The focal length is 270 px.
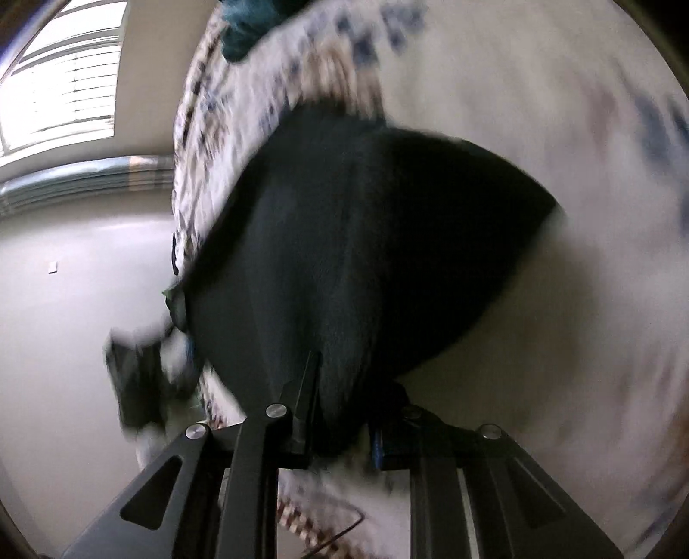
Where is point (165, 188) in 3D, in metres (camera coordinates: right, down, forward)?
(-1.522, -0.880, 1.727)

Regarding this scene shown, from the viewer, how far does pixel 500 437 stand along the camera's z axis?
0.061 meters

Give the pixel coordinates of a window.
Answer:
[60, 81]

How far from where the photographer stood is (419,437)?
65 mm

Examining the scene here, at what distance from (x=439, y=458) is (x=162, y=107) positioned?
1996mm

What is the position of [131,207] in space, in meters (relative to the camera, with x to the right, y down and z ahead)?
(-1.724, -0.684, 1.519)

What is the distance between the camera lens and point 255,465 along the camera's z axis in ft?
0.167

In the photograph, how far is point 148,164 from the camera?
4.477ft

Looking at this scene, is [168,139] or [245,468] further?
[168,139]

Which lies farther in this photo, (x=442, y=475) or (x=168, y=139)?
(x=168, y=139)

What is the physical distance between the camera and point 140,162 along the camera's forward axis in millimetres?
1300

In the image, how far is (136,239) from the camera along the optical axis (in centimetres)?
154.8

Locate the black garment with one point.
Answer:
[366, 240]

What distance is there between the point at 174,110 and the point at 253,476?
198.4cm

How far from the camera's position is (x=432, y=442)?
0.203ft

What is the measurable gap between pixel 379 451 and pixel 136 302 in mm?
2194

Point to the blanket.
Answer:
(538, 86)

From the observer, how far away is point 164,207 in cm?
171.8

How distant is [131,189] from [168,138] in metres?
0.559

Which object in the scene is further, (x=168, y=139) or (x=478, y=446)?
(x=168, y=139)
